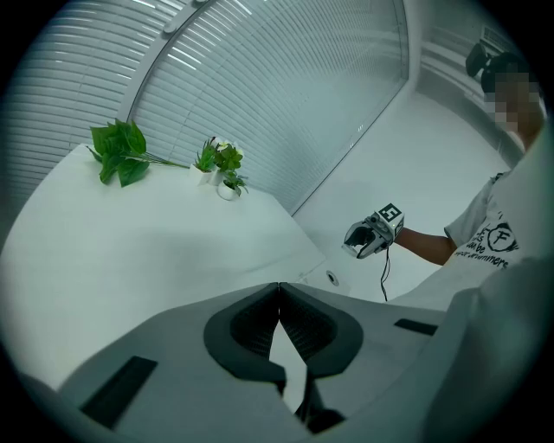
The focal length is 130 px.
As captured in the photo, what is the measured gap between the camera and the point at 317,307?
0.068m

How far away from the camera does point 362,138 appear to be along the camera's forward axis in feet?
2.762

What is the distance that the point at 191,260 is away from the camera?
0.195 metres

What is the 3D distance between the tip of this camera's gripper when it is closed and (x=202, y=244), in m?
0.200

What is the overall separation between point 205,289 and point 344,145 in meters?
1.111

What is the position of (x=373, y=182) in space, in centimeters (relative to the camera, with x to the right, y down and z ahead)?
(70.9, -28.6, 81.9)

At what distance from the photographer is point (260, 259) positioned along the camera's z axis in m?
0.314

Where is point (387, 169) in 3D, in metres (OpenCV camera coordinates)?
(0.813, -0.390, 0.762)

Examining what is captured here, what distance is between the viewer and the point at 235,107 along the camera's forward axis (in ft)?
1.112

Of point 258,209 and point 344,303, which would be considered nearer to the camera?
point 344,303

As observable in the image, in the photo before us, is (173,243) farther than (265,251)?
No

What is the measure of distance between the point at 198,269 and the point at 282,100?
601 millimetres

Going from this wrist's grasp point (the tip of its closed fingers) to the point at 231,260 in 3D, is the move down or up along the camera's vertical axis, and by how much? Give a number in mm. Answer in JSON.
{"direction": "down", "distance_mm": 27}

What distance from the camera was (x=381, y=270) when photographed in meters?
0.723

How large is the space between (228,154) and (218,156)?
0.029 metres

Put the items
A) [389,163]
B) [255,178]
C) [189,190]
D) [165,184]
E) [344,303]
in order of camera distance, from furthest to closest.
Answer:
[389,163] → [255,178] → [189,190] → [165,184] → [344,303]

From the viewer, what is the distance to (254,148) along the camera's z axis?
494 mm

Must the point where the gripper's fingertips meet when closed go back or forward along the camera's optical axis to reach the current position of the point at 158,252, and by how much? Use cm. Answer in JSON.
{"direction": "forward", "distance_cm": 5.3}

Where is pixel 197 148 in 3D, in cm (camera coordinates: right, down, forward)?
(-27.2, -25.0, 37.0)

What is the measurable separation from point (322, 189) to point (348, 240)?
0.729 m

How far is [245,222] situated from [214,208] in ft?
0.322

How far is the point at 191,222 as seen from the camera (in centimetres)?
25.3

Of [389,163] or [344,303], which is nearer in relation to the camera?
[344,303]

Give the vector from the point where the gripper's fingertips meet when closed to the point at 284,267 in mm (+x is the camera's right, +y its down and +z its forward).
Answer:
(10, 72, 231)

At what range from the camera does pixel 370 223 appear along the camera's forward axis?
0.361 meters

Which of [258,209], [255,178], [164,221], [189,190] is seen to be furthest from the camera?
[255,178]

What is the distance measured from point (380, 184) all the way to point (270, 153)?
32.28 inches
